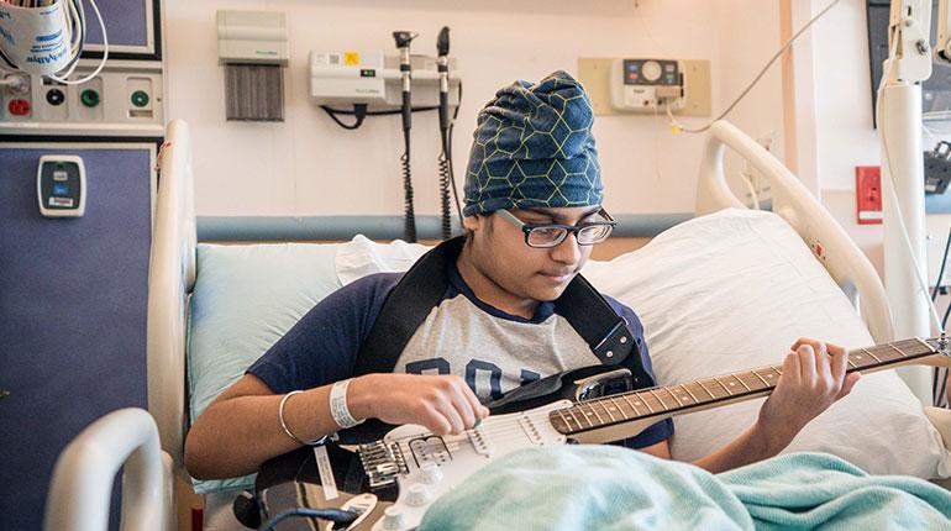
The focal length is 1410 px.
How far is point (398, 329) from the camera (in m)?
1.788
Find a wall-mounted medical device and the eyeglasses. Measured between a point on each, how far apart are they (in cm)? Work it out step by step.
Wall-mounted medical device: pixel (376, 79), depth ~ 266.4 cm
Eyeglasses: pixel (562, 230), depth ~ 177.0 cm
Gap in the image plane ~ 42.8 cm
Depth gap = 266.4 - 177.0 = 89.4 cm
Total distance = sqrt(gap in the image plane**2 + depth gap**2) = sqrt(42.8**2 + 89.4**2) = 99.1 cm
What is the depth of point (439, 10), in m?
2.809
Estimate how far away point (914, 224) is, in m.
1.986
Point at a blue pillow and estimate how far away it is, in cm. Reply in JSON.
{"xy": [247, 315], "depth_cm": 202.3}
